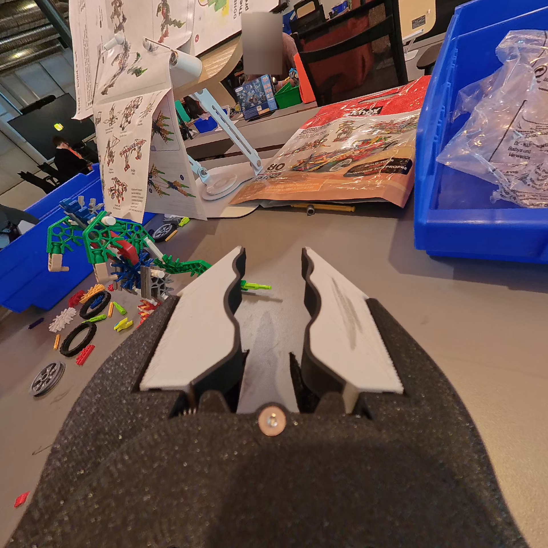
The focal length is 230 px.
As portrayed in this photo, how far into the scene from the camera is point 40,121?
4.62 meters

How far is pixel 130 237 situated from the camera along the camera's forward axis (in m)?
0.21

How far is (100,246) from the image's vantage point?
16.2cm

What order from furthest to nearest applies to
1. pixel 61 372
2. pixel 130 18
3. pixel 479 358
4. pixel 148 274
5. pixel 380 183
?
pixel 130 18 > pixel 61 372 > pixel 380 183 > pixel 148 274 > pixel 479 358

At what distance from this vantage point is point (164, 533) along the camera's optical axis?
0.04 m

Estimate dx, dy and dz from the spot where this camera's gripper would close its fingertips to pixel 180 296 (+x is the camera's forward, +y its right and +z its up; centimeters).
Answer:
(-5.8, -3.9, -2.4)

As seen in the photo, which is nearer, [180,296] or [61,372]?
[180,296]

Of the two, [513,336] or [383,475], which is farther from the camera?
[513,336]

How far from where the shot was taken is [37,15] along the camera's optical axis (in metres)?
3.94

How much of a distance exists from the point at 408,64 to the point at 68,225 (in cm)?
178.5

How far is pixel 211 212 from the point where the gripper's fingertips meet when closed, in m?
0.26

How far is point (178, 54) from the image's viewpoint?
0.22 m

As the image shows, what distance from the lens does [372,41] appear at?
36.07 inches

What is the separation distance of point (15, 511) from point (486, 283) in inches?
15.44

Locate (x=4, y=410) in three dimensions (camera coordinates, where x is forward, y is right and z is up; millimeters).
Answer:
(258, -302, -153)

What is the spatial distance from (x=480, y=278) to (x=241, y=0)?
0.30m

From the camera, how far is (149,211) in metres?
0.38

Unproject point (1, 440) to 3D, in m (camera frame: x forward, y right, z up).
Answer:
(0.231, -0.274, -0.168)

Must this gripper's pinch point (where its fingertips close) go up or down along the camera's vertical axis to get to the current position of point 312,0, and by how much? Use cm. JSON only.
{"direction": "up", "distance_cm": 304.0}

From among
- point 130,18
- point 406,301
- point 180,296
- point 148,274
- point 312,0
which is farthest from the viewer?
point 312,0

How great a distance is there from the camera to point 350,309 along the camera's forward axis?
8.8cm

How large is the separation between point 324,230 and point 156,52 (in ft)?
0.90

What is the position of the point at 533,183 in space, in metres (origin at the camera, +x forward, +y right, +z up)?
(0.151, 0.170, 0.060)

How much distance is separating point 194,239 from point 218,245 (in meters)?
0.06

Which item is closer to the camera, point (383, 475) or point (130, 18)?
point (383, 475)

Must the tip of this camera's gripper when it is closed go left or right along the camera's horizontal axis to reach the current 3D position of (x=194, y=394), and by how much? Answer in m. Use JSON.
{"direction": "left", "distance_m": 0.022}

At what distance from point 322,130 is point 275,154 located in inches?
3.64
